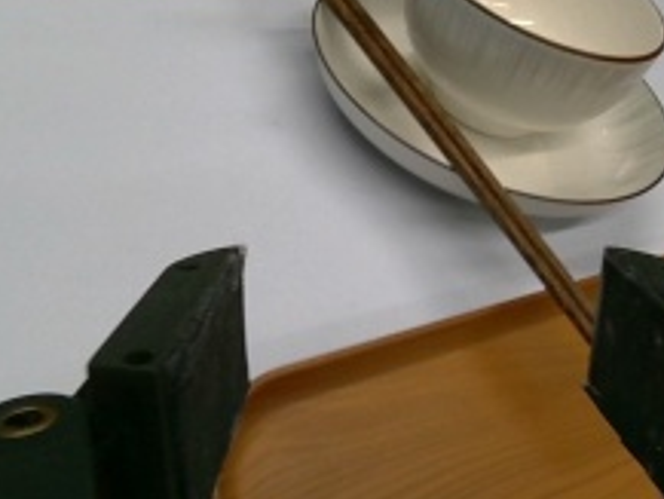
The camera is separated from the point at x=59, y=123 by 25 centimeters.
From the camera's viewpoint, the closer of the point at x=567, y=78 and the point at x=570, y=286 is the point at x=570, y=286.
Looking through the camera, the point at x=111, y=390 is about 7 centimeters away.
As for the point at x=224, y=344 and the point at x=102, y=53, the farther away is the point at x=102, y=53.
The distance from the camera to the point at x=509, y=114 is 28 centimeters.
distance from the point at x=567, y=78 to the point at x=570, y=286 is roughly 9 centimeters
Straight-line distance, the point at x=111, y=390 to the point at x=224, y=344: 2 centimeters.
